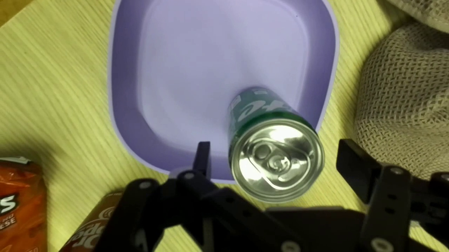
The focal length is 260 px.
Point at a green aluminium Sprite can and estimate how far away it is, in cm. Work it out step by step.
Position in the image: (276, 151)
Opposite edges: (236, 182), (297, 114)
Size in pixels = √((297 − 236)² + (182 − 114)²) = 91 px
Actual size ≈ 5.4 cm
Distance from the camera = focal length × actual size / size in pixels = 260 × 5.4 / 91 = 15.4 cm
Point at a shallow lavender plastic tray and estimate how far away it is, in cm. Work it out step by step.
Position in the image: (198, 49)
Opposite edges: (108, 91), (330, 91)
Size in pixels = 330 − 108 = 222 px
Actual size ≈ 18.5 cm
Distance from the camera = focal length × actual size / size in pixels = 260 × 18.5 / 222 = 21.7 cm
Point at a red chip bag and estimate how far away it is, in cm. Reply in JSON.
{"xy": [22, 186], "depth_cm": 23.2}
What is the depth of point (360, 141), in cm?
24.0
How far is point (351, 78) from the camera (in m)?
0.245
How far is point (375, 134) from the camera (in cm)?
22.9
